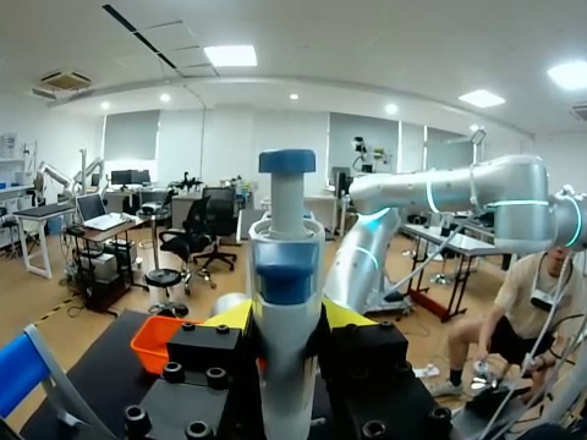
**Am I right that the spot at pixel (497, 122) is closer to the camera than the spot at pixel (409, 359), or not? (Y/N)**
N

**What's the distance to the spot at pixel (195, 317) from the camera position? Say it as you would aloud.**
one hundred ninety-four centimetres

**Quick one: depth of the spot at pixel (325, 197)? Say it as you would aloud.**
five hundred six centimetres

**dist the spot at pixel (497, 122) to the spot at pixel (325, 197)? Say it as you would aloud.**
four hundred one centimetres

